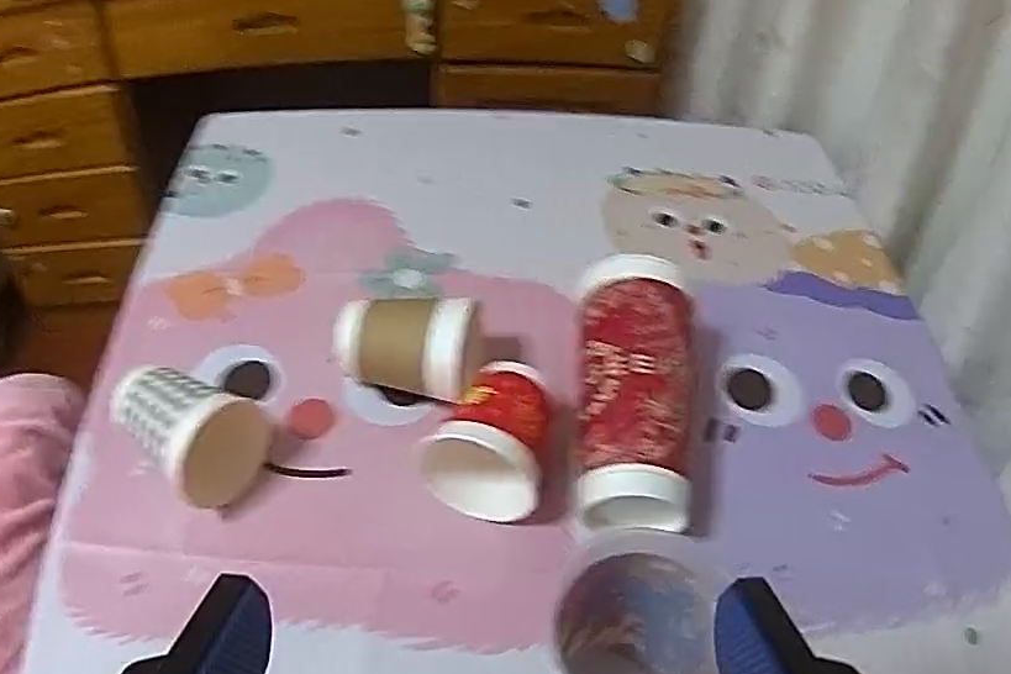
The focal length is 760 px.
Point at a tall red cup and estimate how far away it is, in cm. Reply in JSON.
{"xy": [631, 393], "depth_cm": 43.8}
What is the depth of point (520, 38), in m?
1.045
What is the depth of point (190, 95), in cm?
107.9
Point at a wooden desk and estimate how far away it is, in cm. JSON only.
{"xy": [295, 4], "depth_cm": 96.2}
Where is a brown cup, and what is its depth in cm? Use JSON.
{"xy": [406, 343], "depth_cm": 47.1}
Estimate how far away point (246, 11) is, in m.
0.957
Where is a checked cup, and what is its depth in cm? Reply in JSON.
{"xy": [184, 417], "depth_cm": 40.3}
